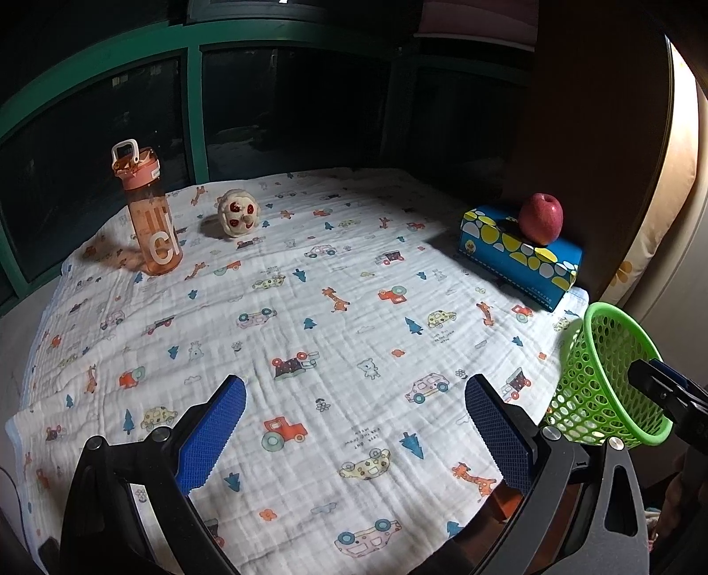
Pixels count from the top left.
How far off is the spot at (198, 228) from whoever took this picture? A rough figure will do. Answer in a sentence. It's roughly 50 cm from the lens.
How much distance separates the camera from the spot at (415, 483)? A rough figure will do. Answer in a sentence. Its depth is about 20 cm.
Is the spot at (251, 443) farther from the camera than the spot at (568, 207)? no
What's the distance from my viewpoint to the spot at (210, 135)? A rough figure will do. Answer in a sentence. I'd say 49 cm.
Range to the spot at (201, 137)? A rough figure will do. Tell me briefly. Looks like 47 cm.
Give the 3D distance separating the spot at (198, 228) and the spot at (251, 443). A rough figure will do. Answer in a sentence. The distance is about 46 cm.
Estimate depth: the spot at (145, 366). A rough figure will do. Tell me briefly. Roughly 26 cm from the viewpoint.
